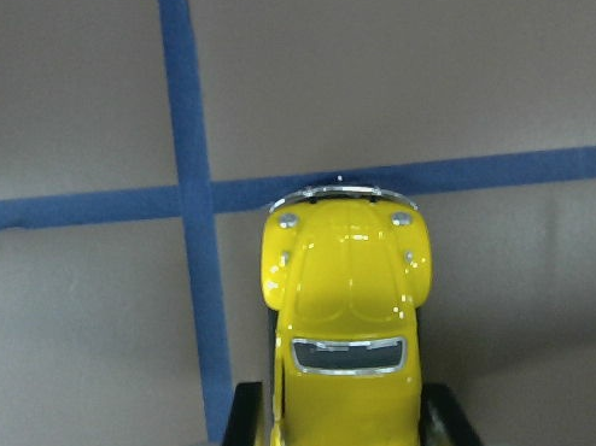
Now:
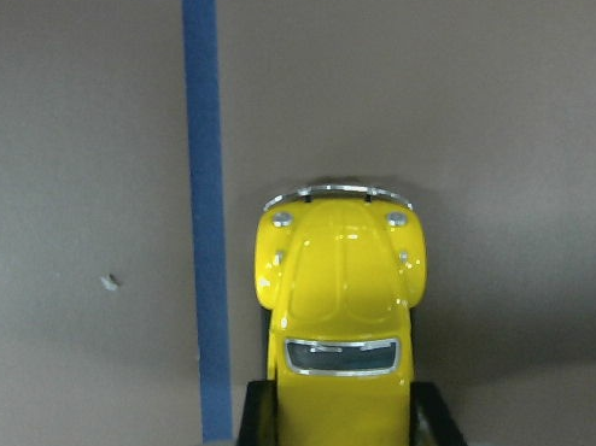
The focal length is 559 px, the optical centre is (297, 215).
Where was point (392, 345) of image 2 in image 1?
moved
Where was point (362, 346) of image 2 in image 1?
moved
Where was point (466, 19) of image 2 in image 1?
[451, 227]
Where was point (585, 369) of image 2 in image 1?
out of view
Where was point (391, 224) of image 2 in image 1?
moved
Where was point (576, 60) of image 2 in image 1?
[557, 257]
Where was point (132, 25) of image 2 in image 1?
[139, 252]
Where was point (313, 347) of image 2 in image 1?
moved
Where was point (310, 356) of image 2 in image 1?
moved
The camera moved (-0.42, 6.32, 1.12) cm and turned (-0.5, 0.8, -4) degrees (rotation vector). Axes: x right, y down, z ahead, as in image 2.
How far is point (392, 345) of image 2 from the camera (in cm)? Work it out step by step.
Same point in image 1: it moved, so can't triangulate
Depth ~ 14.3 cm
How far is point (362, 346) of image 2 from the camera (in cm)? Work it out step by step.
Same point in image 1: it moved, so can't triangulate
Depth ~ 14.3 cm
